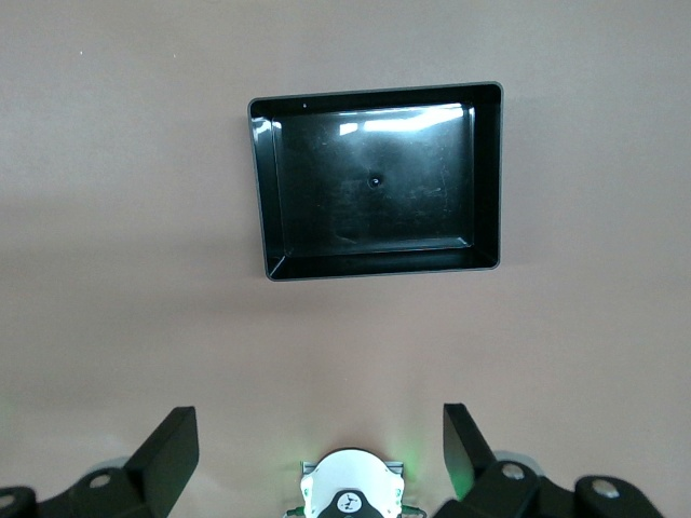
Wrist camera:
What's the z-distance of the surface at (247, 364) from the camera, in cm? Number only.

71.9

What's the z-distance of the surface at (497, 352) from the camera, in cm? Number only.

69.8

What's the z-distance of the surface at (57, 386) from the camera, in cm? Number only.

74.4

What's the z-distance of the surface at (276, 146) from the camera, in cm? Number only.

63.0

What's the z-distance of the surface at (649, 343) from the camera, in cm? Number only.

68.4

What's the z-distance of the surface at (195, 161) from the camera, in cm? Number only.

64.0

